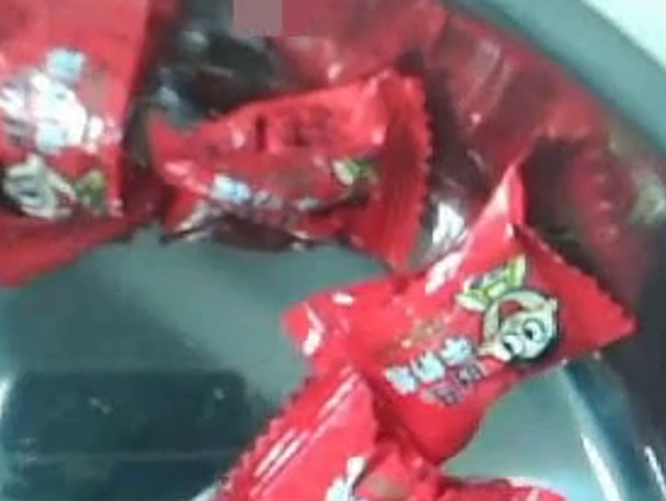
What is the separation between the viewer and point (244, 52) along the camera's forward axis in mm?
165

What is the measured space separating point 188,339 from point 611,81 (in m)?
0.069

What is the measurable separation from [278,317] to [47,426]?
3.6 cm

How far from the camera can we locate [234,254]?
172 mm

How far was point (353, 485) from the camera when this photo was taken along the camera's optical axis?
161mm

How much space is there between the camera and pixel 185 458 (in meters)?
0.170

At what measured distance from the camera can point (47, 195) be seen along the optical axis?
157 millimetres

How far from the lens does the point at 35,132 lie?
0.152 m

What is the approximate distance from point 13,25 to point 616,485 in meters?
0.105

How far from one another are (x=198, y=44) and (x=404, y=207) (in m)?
0.036

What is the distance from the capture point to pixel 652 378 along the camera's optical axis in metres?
0.167

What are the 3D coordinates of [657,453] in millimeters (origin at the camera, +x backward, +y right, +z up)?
(-172, 47, -29)

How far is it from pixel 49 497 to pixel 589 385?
0.078 meters

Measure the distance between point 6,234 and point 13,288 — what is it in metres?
0.010

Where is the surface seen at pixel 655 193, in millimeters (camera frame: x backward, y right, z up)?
(-153, 41, 7)

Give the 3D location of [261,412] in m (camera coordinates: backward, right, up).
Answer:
(-0.172, -0.010, -0.023)

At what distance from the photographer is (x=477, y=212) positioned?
0.169 m

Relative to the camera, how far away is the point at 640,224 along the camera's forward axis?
0.157m
